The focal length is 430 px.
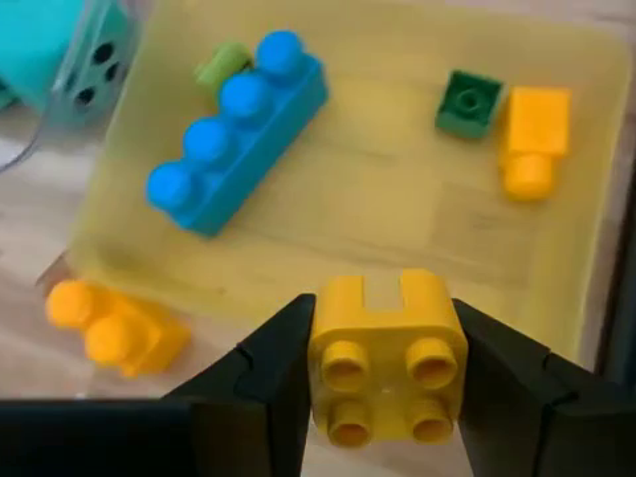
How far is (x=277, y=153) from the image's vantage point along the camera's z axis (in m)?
0.28

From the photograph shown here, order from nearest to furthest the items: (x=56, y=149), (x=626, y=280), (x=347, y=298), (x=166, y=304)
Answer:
(x=347, y=298), (x=626, y=280), (x=166, y=304), (x=56, y=149)

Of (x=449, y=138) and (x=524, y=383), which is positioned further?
(x=449, y=138)

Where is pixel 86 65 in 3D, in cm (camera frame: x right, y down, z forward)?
(-13.9, -10.4, 26.5)

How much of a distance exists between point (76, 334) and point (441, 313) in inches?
11.31

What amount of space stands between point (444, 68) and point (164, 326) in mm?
240

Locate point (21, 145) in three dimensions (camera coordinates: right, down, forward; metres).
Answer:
(-0.221, -0.070, 0.332)

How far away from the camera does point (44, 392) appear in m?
0.29

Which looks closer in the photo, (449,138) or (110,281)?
(110,281)

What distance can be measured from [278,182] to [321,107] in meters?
0.06

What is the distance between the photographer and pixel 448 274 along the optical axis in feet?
0.84

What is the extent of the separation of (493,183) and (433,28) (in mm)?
115

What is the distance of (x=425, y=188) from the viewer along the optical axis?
0.27 meters

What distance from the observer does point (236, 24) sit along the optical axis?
1.036ft

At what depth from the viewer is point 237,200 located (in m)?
0.28

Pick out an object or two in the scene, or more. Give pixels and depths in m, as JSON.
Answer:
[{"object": "blue brick", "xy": [233, 133], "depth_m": 0.245}, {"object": "green brick", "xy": [468, 102], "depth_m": 0.254}, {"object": "small yellow brick", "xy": [387, 347], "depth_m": 0.080}, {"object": "yellow tray", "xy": [378, 186], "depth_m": 0.275}]

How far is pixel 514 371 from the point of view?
0.217ft

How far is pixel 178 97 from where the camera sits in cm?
29.4
